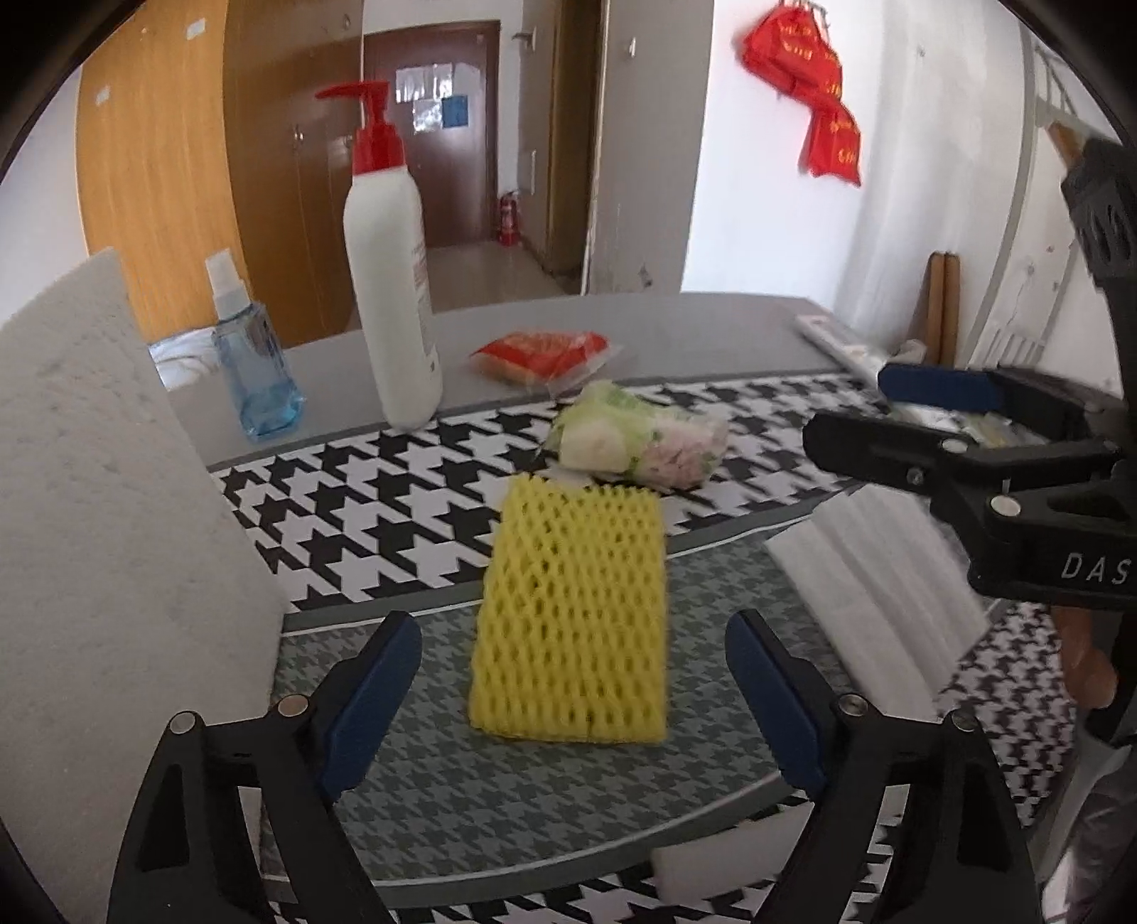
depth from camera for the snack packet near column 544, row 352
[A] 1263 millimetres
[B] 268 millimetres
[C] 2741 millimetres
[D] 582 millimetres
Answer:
B
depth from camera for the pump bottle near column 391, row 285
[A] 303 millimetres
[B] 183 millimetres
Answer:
B
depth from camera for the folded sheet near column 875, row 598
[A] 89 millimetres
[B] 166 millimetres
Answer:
B
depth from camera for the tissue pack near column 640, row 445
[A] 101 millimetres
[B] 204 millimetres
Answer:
B
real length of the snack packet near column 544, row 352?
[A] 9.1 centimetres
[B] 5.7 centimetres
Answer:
A
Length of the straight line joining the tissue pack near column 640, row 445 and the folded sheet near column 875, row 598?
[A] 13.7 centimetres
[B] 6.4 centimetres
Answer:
A
